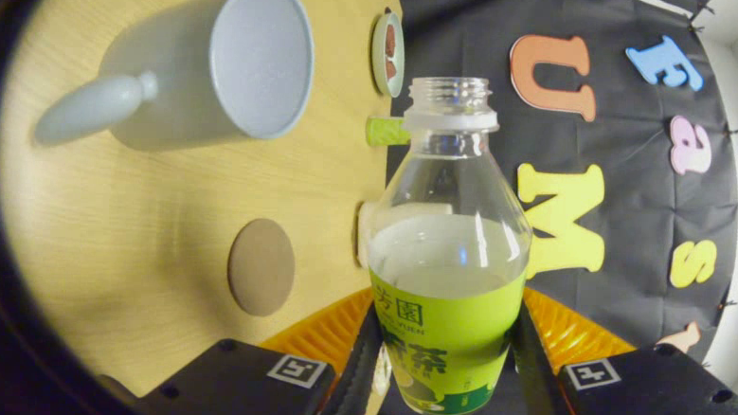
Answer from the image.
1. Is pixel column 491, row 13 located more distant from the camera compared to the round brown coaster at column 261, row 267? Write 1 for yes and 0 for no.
1
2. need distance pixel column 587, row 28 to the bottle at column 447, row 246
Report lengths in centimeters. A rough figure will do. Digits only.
107
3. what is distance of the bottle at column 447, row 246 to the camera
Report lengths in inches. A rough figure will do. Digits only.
4
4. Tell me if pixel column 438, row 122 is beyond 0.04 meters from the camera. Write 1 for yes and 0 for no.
1
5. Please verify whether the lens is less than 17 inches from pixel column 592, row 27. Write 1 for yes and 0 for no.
0
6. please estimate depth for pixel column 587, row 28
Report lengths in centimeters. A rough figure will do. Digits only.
62
